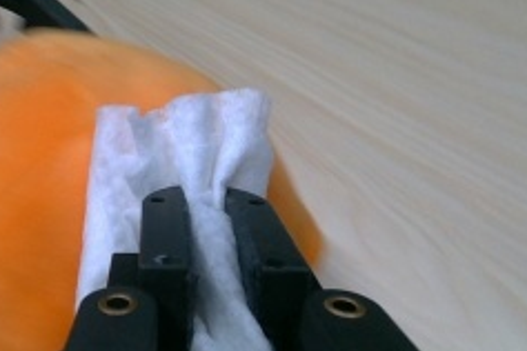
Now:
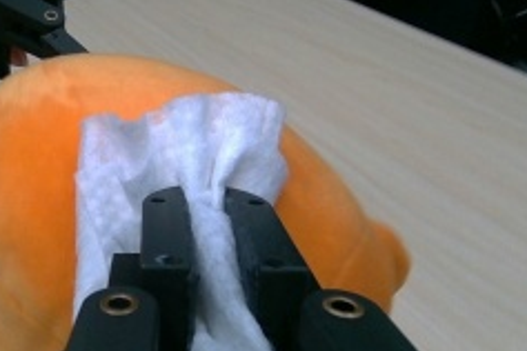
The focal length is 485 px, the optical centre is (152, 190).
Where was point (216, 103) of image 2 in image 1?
moved
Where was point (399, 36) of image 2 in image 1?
out of view
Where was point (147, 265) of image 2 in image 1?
on the gripper
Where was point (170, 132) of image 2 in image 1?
moved
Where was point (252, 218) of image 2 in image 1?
on the gripper
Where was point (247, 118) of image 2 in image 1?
moved
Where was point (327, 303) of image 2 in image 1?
on the gripper
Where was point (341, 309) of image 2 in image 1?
on the gripper
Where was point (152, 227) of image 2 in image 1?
on the gripper
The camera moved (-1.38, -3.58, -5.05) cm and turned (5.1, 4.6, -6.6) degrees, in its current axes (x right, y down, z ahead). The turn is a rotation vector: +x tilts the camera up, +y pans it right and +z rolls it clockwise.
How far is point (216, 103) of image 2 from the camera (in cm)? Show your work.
In image 1: it moved, so can't triangulate
Depth by eye ≈ 13.7 cm
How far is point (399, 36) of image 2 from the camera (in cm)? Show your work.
In image 1: out of view, so can't triangulate
Depth by eye ≈ 49.0 cm
